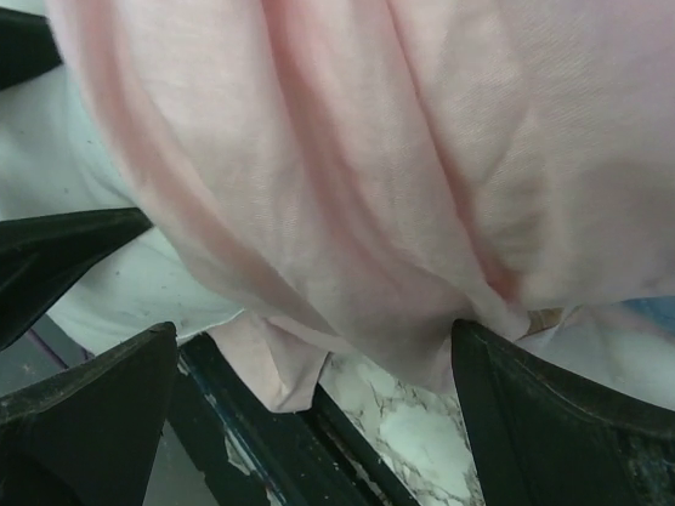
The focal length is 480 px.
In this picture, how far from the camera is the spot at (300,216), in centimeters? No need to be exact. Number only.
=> 11
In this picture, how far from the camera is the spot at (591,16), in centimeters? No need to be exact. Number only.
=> 8
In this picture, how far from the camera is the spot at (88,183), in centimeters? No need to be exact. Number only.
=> 18
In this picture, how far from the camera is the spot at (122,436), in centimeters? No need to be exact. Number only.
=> 11
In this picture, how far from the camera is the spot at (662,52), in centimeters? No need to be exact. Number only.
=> 8
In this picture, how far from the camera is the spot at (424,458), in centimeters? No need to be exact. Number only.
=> 25
